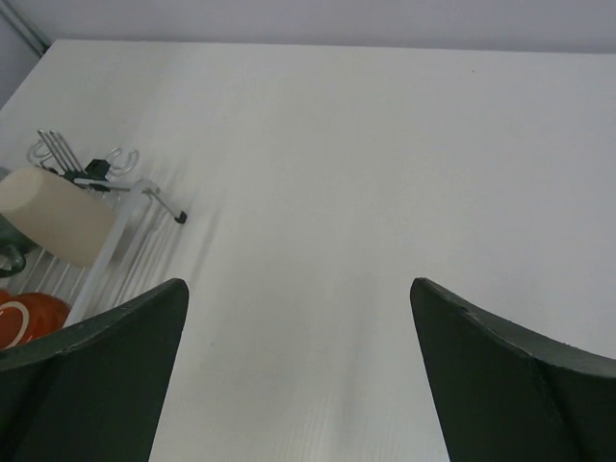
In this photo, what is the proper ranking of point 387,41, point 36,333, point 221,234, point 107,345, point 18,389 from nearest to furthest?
point 18,389
point 107,345
point 36,333
point 221,234
point 387,41

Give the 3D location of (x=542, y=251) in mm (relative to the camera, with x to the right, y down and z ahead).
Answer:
(250, 19, 398)

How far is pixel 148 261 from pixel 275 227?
16.6cm

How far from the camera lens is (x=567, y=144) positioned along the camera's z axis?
454mm

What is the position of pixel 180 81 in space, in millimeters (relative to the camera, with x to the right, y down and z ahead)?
(-214, -256, 629)

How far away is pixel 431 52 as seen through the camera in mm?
566

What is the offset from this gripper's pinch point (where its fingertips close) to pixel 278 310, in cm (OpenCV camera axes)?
(-2.8, 6.4, 26.7)

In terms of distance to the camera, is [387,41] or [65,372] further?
[387,41]

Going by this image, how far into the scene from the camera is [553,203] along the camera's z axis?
42.1 cm

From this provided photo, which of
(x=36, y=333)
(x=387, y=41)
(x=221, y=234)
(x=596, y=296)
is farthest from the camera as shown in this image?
(x=387, y=41)

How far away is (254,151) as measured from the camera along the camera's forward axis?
529 mm

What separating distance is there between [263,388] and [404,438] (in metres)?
0.14

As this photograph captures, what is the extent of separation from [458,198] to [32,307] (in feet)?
1.50

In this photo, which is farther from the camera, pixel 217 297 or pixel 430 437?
pixel 217 297

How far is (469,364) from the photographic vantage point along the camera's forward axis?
9.8 cm

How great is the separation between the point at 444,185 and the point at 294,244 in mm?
195

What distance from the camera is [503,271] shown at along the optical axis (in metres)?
0.39

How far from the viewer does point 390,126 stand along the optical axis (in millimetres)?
510

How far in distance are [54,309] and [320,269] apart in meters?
0.27

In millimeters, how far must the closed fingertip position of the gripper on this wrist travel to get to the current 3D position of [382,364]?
260

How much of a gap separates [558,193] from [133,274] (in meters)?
0.51

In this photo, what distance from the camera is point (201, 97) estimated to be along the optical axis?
60.0 cm

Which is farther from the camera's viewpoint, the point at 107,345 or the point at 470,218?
the point at 470,218

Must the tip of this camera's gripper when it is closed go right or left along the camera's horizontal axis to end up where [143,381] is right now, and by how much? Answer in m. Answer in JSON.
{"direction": "left", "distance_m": 0.044}

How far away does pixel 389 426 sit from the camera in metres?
0.35

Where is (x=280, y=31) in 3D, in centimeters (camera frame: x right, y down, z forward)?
(-4.5, -33.7, 62.2)

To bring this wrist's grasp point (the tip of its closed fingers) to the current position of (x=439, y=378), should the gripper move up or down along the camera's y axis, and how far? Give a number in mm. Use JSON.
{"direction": "down", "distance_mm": 26}
